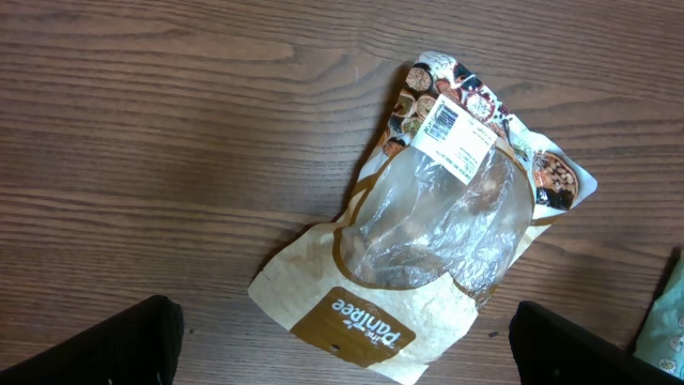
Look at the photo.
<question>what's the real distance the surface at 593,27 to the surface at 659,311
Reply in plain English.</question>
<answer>roughly 24.7 cm</answer>
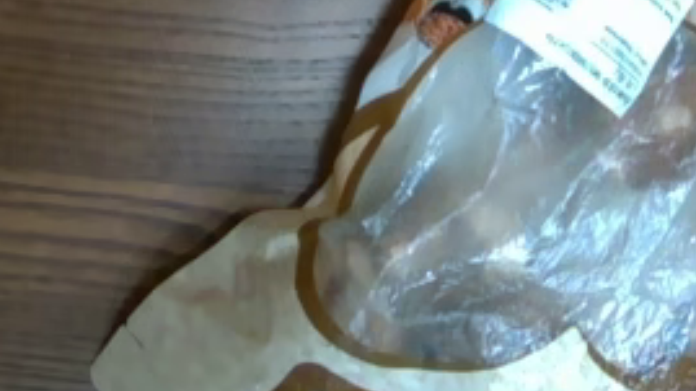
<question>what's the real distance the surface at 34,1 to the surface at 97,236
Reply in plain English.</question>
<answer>roughly 7.4 cm</answer>
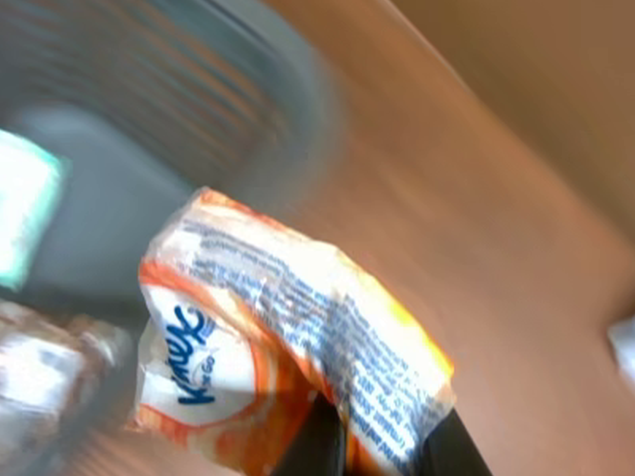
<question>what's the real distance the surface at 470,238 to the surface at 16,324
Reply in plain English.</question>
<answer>roughly 44.6 cm</answer>
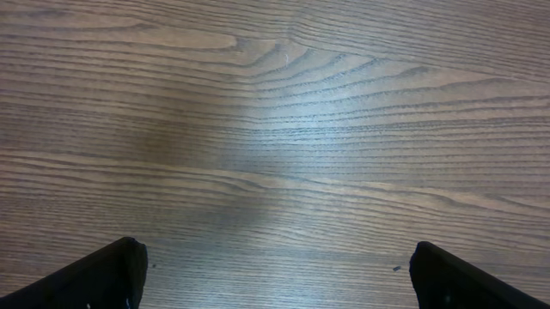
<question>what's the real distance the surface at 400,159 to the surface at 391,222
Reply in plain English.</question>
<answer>roughly 6.5 cm</answer>
